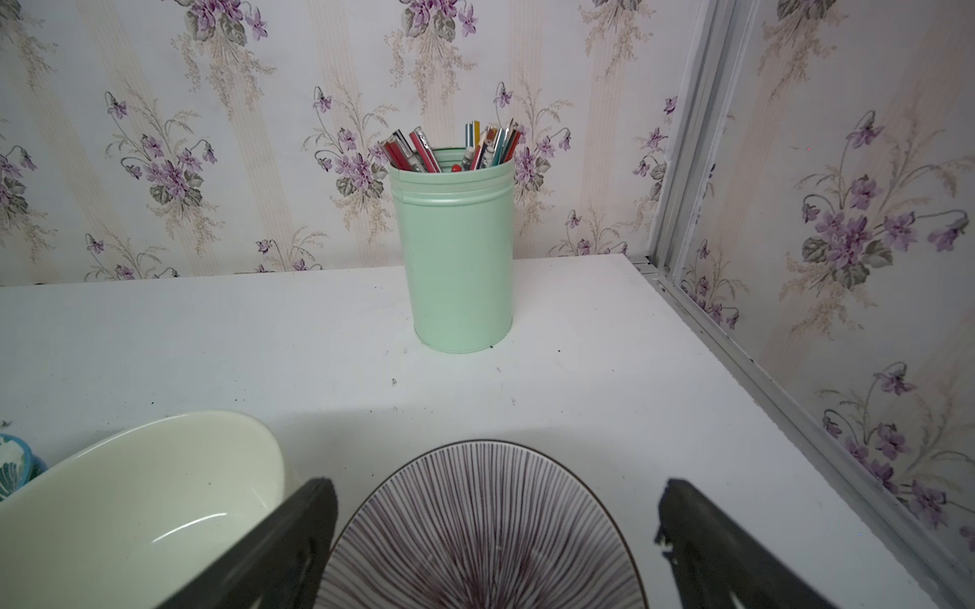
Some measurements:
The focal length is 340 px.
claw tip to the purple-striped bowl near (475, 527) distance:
8.6 cm
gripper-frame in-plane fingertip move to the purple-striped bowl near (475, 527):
0.8 cm to the left, 7.6 cm down
